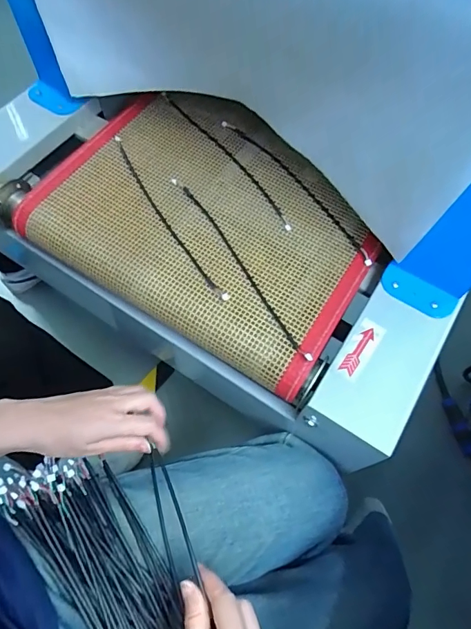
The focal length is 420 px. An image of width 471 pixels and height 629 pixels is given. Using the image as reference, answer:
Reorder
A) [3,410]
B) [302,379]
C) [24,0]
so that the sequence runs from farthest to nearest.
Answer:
[24,0]
[302,379]
[3,410]

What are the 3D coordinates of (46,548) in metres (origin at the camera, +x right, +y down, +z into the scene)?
(-0.167, 0.207, 0.376)

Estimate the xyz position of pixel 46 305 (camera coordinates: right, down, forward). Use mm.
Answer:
(-495, -23, 1108)

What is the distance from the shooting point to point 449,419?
3.318 ft

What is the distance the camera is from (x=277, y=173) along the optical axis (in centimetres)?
54.6

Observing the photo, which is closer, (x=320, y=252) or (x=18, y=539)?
(x=18, y=539)

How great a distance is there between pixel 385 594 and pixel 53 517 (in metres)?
0.37

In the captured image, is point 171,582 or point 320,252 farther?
point 320,252

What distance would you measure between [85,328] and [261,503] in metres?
0.84

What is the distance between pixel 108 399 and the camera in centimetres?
39.2

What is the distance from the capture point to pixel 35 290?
1103 millimetres

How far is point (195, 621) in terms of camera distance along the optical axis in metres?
0.30

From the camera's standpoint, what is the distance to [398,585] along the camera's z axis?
19.81 inches

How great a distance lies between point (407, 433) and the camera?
3.124 feet

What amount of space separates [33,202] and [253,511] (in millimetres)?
430

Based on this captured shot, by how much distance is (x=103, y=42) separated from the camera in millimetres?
680

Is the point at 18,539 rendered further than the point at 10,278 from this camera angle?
No

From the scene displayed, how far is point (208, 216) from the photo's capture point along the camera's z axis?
1.686ft

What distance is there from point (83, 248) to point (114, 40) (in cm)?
40.7

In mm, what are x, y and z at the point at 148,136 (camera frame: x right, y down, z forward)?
(-117, -239, 565)

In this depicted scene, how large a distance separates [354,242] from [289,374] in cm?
18.5

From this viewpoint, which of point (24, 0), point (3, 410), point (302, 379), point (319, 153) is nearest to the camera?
point (3, 410)

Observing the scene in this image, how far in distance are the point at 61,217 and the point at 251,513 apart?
0.40 metres
